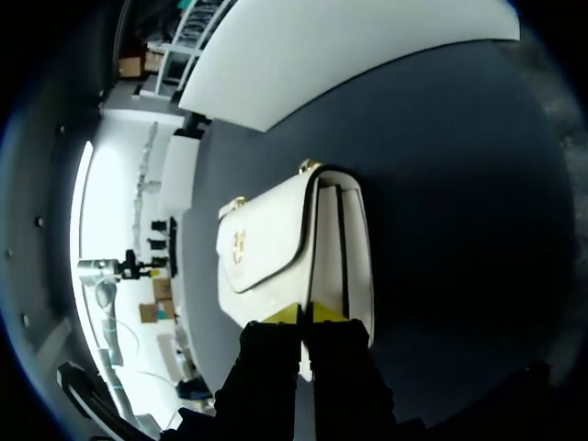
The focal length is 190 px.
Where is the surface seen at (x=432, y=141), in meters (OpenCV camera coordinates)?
(0.094, -0.064, 0.110)

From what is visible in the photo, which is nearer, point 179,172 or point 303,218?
point 303,218

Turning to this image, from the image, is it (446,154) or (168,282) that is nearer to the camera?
(446,154)

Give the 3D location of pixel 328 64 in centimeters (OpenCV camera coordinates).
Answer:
(2.5, -16.9, 14.7)

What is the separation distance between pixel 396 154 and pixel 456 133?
0.175 feet

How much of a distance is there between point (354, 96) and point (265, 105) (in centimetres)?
12.0

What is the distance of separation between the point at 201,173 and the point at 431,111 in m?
0.681

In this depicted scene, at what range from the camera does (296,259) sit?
0.126 metres

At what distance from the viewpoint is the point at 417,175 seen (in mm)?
121

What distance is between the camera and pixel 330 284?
126 millimetres

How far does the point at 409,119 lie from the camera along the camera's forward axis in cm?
12.2

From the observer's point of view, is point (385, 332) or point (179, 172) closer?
point (385, 332)

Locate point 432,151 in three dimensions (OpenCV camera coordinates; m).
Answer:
(0.093, -0.056, 0.111)

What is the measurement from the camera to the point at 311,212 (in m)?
0.125

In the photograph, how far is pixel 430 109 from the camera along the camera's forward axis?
4.20 inches

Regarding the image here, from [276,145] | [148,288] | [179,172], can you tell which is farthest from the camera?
[148,288]

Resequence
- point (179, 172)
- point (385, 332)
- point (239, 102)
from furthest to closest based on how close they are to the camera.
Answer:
point (179, 172) → point (239, 102) → point (385, 332)

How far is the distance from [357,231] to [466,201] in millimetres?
83

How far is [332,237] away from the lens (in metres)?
0.133

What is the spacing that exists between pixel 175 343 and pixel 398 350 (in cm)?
351.4

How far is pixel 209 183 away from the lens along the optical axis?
50.3cm

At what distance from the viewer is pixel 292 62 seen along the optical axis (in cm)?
14.4

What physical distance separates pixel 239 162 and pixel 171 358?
3576 millimetres
